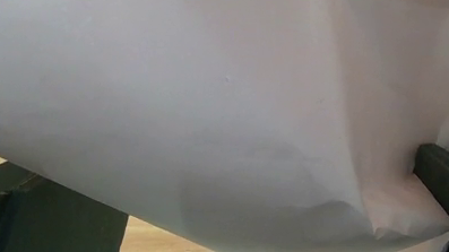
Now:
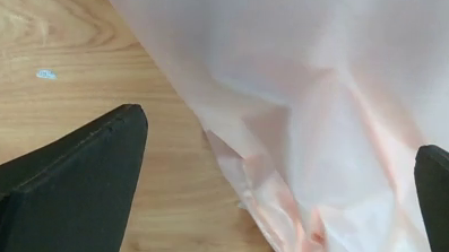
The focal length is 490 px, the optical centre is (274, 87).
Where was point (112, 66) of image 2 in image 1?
hidden
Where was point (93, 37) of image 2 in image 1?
hidden
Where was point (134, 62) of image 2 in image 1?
hidden
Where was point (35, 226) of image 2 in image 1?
on the gripper
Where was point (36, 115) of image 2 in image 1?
out of view
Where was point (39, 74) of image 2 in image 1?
out of view
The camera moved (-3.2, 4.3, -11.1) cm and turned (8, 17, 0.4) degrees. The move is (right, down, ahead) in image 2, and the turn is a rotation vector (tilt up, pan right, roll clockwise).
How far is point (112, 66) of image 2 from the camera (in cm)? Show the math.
Match in image 1: hidden, so can't triangulate
Estimated depth ≈ 23.4 cm
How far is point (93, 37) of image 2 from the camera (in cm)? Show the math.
Match in image 1: hidden, so can't triangulate
Estimated depth ≈ 22.6 cm
